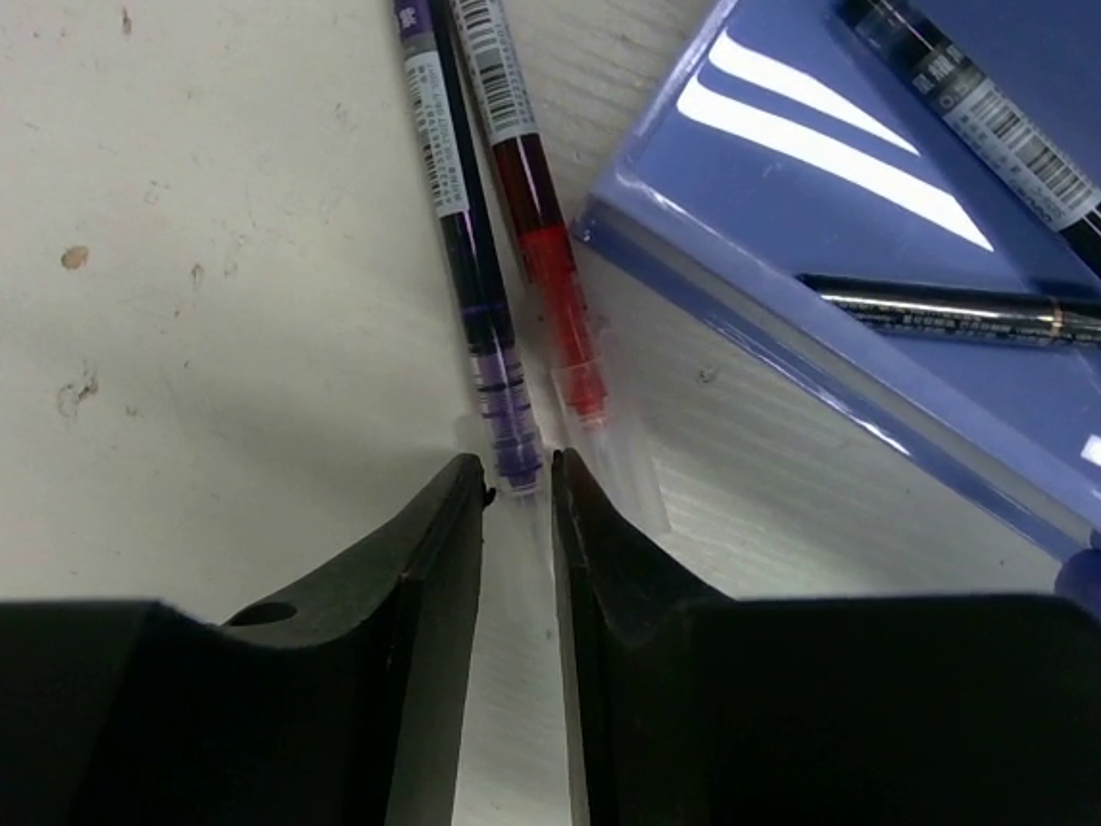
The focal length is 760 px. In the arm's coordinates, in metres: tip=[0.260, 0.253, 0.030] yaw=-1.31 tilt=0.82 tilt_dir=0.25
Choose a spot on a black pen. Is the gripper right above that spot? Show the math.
Black pen: at (879, 10)
Going straight down, the gripper lands at: (517, 466)
Error right in the image ≈ 0.068 m
Error up in the image ≈ 0.085 m
Image right, in the arm's axes = (cos(yaw), sin(yaw)) = (cos(-1.31), sin(-1.31)) = (0.258, -0.966)
Image up, in the arm's axes = (-sin(yaw), cos(yaw)) = (0.966, 0.258)
Move = error right × image right + error up × image up = 0.068 × (0.258, -0.966) + 0.085 × (0.966, 0.258) = (0.100, -0.044) m
New position = tip + move = (0.260, 0.253) + (0.100, -0.044) = (0.360, 0.209) m
Length of the move = √(0.100² + (-0.044)²) = 0.109 m
Lined up (within 0.02 m)? 0.109 ≥ 0.02, so no
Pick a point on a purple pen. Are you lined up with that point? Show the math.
Purple pen: at (431, 68)
Going straight down, the gripper lands at: (517, 466)
Error right in the image ≈ -0.016 m
Error up in the image ≈ 0.077 m
Image right, in the arm's axes = (cos(yaw), sin(yaw)) = (cos(-1.31), sin(-1.31)) = (0.258, -0.966)
Image up, in the arm's axes = (-sin(yaw), cos(yaw)) = (0.966, 0.258)
Move = error right × image right + error up × image up = -0.016 × (0.258, -0.966) + 0.077 × (0.966, 0.258) = (0.070, 0.035) m
New position = tip + move = (0.260, 0.253) + (0.070, 0.035) = (0.330, 0.288) m
Length of the move = √(0.070² + 0.035²) = 0.078 m
Lined up (within 0.02 m)? 0.078 ≥ 0.02, so no
